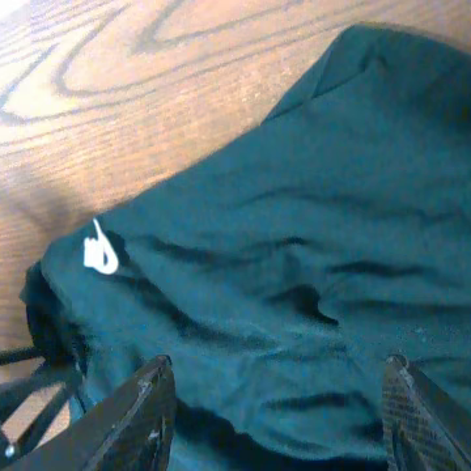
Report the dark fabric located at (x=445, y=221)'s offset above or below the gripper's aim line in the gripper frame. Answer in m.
down: 0.024
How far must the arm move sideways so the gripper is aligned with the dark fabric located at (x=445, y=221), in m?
right: 0.096
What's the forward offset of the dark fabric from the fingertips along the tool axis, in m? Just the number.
0.154
